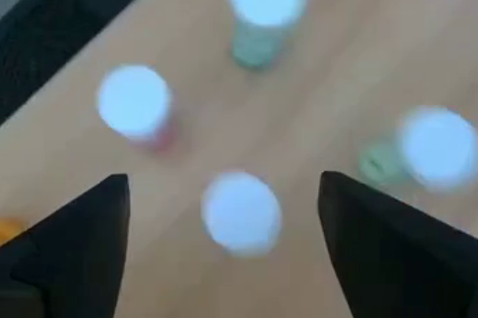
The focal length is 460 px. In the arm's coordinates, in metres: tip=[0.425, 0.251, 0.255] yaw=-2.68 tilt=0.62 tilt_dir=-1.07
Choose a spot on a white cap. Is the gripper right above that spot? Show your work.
White cap: pixel (241, 208)
Where the gripper would land: (217, 207)
Offset right in the image ≈ 0.008 m
Offset up in the image ≈ 0.000 m
Image right, in the arm's axes = (cos(yaw), sin(yaw)) = (cos(-2.68), sin(-2.68)) = (-0.895, -0.445)
Image up, in the arm's axes = (-sin(yaw), cos(yaw)) = (0.445, -0.895)
Move = offset right · image right + offset up · image up = 0.008 · (-0.895, -0.445) + 0.000 · (0.445, -0.895) = (-0.007, -0.004) m
Goal = tip + move = (0.425, 0.251) + (-0.007, -0.004) = (0.418, 0.247) m
Distance to move = √((-0.007)² + (-0.004)²) = 0.008 m
Lined up (within 0.02 m)? 0.008 < 0.02, so yes
